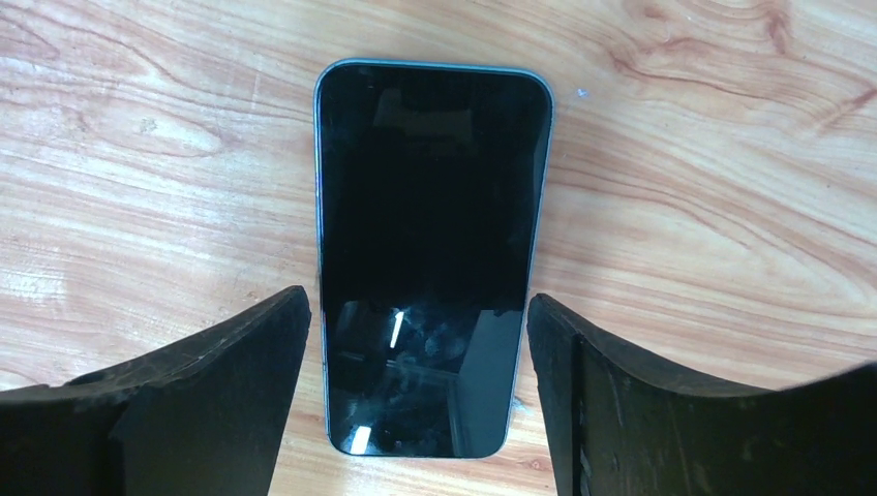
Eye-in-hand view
The distance from the camera to the phone at (433, 129) is 14 cm.
